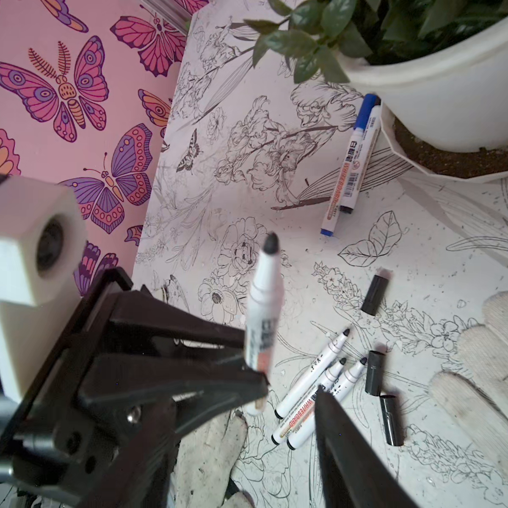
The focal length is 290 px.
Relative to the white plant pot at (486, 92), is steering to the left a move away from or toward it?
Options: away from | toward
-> away from
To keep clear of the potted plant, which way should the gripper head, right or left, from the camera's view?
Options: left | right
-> left
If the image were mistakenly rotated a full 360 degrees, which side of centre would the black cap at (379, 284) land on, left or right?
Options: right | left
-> right
